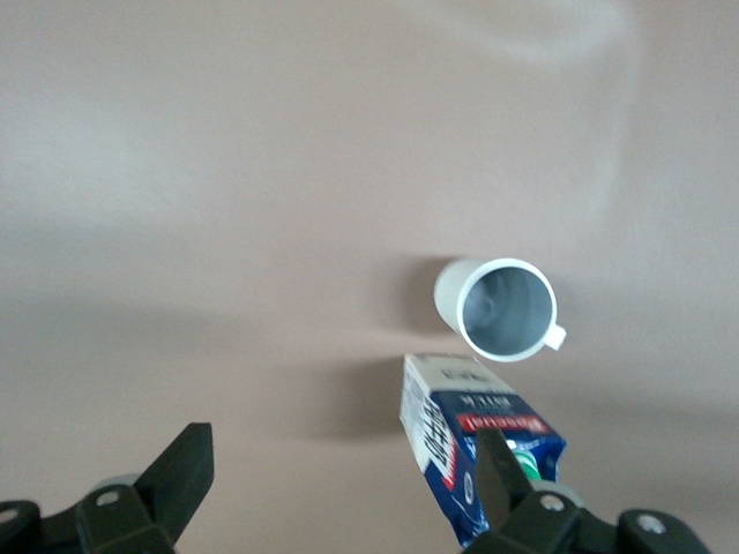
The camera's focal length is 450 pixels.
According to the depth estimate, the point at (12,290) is 41.2 cm from the camera.
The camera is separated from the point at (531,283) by 38.3 cm.
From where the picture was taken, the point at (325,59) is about 41.3 cm away.
